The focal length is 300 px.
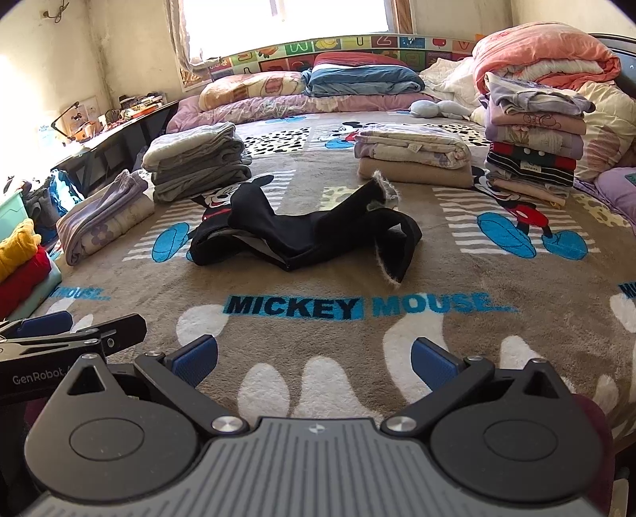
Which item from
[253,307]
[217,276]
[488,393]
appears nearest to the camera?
[488,393]

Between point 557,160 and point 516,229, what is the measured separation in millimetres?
197

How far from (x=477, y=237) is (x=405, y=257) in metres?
0.157

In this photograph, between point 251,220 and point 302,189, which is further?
point 302,189

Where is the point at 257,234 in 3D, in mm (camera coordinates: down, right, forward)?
(-46, -76, 393)

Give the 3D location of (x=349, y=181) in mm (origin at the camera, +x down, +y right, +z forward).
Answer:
(-180, 74, 597)

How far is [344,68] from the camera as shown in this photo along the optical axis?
3.955ft

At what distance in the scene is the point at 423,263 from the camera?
37.9cm

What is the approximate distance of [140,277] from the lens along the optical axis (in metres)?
0.440

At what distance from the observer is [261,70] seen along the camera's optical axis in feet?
4.979

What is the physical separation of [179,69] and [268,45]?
25.52 inches

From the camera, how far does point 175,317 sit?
14.27 inches

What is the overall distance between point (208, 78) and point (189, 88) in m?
0.200

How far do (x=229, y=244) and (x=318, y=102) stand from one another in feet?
3.596

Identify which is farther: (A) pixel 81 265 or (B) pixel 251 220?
(A) pixel 81 265

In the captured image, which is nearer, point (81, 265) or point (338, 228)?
point (338, 228)

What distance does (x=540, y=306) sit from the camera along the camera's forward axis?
28.6 cm

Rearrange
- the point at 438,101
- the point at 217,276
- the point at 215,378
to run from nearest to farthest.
the point at 215,378
the point at 217,276
the point at 438,101

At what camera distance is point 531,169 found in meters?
0.447

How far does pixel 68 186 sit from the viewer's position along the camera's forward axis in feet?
3.486

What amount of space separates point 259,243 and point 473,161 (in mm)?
569

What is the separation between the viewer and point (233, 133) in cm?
66.2

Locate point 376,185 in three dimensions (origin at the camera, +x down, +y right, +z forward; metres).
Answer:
(-0.104, 0.078, 0.358)
